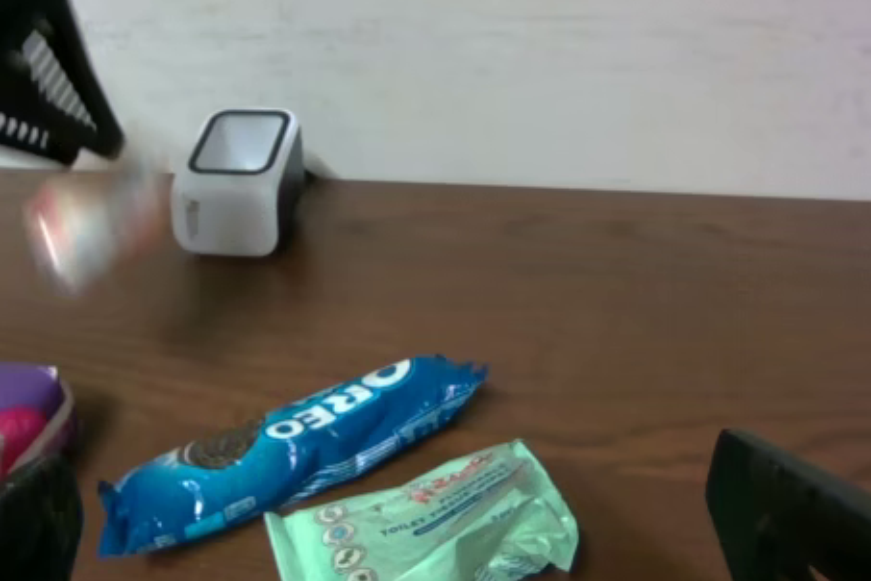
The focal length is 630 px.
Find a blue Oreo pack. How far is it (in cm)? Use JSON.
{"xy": [245, 472], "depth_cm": 27.4}
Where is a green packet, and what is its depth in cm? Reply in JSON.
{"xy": [398, 553], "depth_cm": 23.5}
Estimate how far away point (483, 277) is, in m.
0.462
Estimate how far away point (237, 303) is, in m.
0.445
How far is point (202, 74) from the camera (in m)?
0.603
